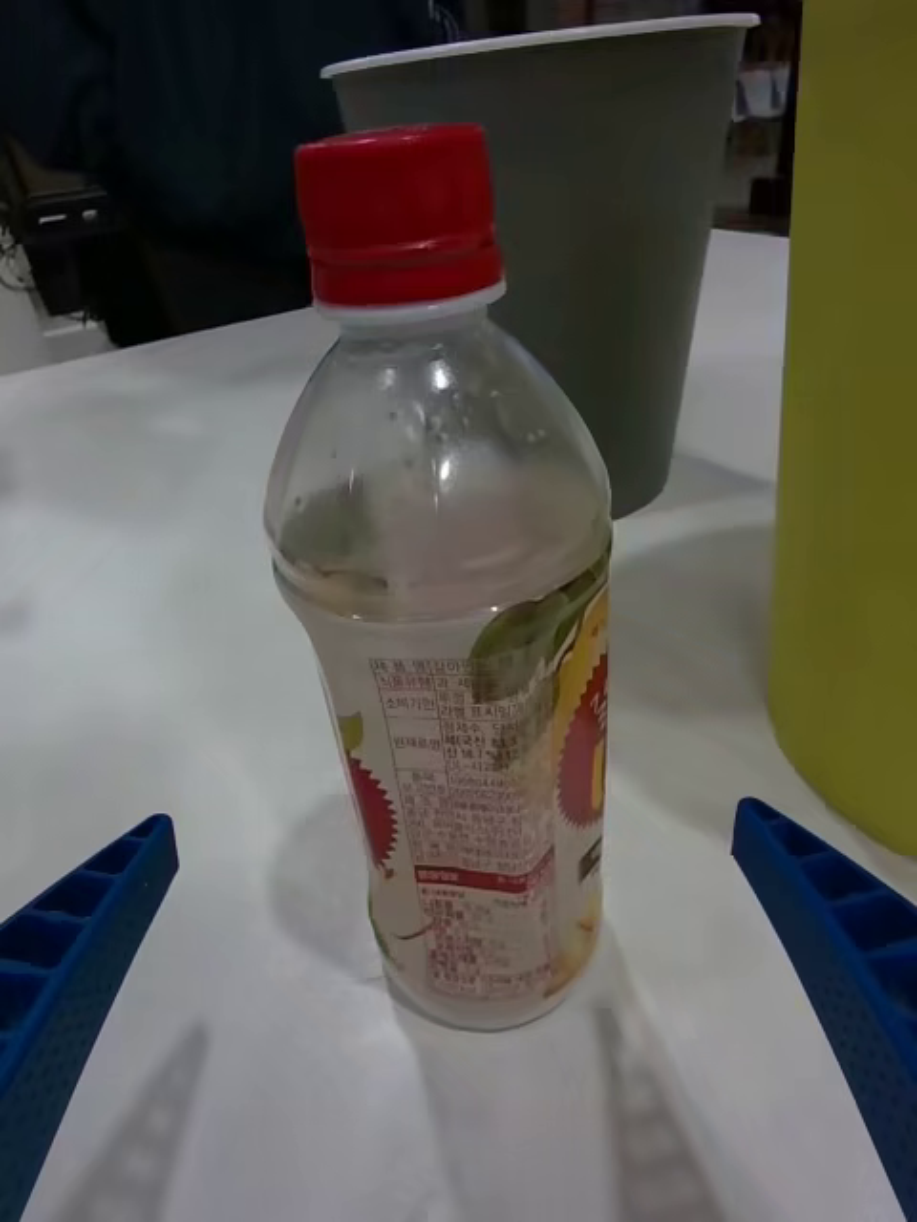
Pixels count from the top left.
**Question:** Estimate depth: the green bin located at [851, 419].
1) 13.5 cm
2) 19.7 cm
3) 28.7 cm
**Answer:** 2

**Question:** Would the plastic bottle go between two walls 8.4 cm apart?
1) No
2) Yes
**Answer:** 2

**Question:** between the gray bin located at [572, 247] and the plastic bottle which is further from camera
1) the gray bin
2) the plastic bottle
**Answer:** 1

